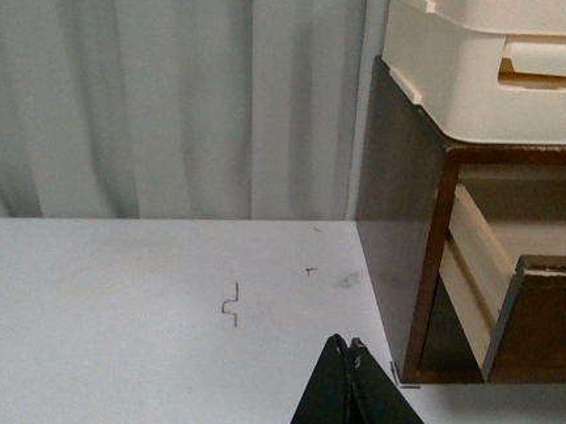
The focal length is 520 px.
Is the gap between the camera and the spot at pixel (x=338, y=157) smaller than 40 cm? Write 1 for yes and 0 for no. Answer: 0
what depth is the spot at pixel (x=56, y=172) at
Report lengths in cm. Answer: 62.9 cm.
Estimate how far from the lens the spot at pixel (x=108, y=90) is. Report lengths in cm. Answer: 58.9 cm.
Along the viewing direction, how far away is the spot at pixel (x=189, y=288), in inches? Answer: 21.8 in.
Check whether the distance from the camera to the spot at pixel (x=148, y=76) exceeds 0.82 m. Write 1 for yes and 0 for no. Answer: 0
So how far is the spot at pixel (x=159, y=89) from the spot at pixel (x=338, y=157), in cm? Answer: 22.2 cm.
